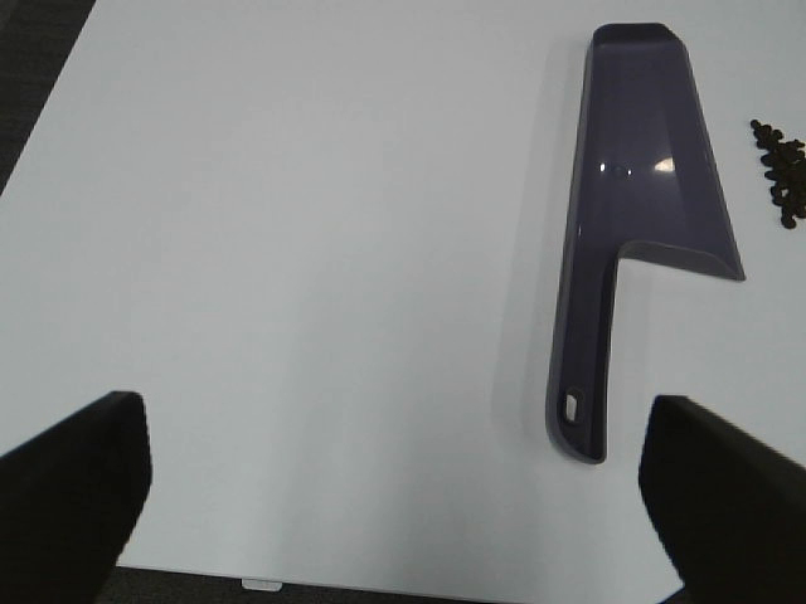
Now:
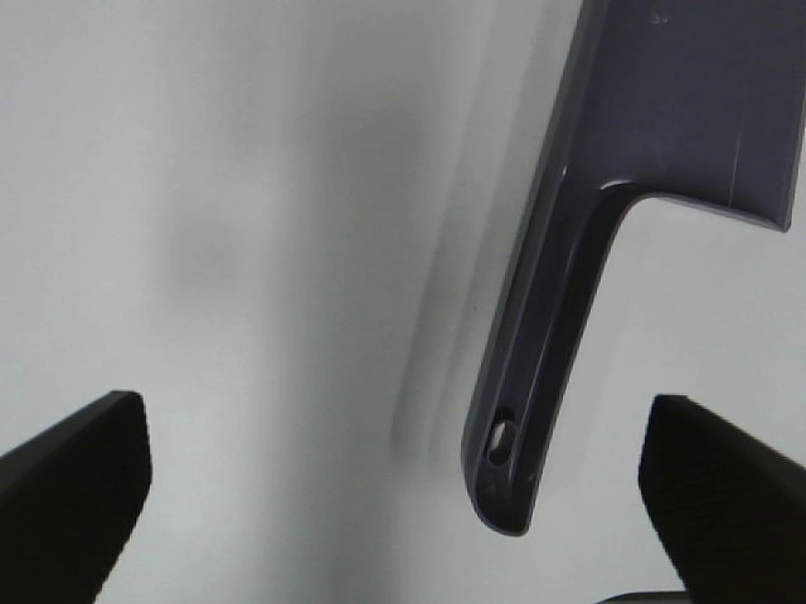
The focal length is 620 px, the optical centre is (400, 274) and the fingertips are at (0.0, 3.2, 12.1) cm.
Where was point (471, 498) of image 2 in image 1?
[557, 444]
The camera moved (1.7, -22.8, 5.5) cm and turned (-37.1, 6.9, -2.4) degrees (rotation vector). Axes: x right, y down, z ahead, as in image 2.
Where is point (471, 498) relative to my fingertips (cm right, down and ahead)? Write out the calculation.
Match in image 1: (557, 444)
Lens distortion: small
Without the rotation = (557, 444) rotated by (37.1, -6.9, 2.4) degrees = (483, 32)
Shift in y = 32 - 498 = -466 px
Pixels from centre = 32 - 274 = -242 px
Depth = (focal length * move down - pixels from centre * move ahead) / shift = (620 * (-22.8) - (-242) * 5.5) / (-466) = (-14136 - (-1331)) / (-466) = -12805 / (-466) = 27.5 cm
Right of the camera = (x - centre x) * depth / focal length = (471 - 400) * 27.5 / 620 = 3.1 cm
Down from the camera = (y - centre y) * depth / focal length = (498 - 274) * 27.5 / 620 = 9.9 cm
Offset = (right, down, depth) - fingertips = (3.1, 9.9, 27.5) - (0.0, 3.2, 12.1) = (3.1, 6.7, 15.4) cm
Would closing now pinch that exact spot? no
